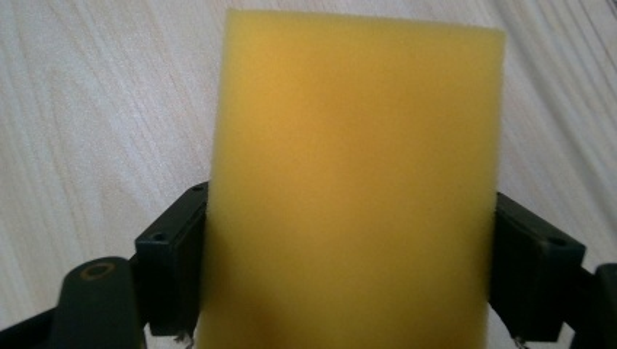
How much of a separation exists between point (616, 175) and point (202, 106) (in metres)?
0.144

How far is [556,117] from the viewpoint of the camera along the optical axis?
0.358ft

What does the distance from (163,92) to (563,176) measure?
5.55 inches

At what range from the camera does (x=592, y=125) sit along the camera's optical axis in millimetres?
109

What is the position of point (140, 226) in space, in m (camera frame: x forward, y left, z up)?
(0.107, 0.057, -0.018)

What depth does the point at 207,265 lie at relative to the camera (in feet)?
0.251

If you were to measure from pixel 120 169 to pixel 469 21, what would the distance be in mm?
132

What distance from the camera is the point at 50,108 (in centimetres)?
10.9

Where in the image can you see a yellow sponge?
(355, 181)

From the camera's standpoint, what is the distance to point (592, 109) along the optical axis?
0.109 m

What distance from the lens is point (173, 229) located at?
0.226ft

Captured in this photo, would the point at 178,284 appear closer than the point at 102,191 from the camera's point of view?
Yes

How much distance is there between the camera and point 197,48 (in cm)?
11.0

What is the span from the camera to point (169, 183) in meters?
0.107

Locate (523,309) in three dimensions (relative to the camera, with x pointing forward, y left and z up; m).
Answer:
(0.069, -0.047, -0.030)

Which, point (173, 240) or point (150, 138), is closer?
point (173, 240)
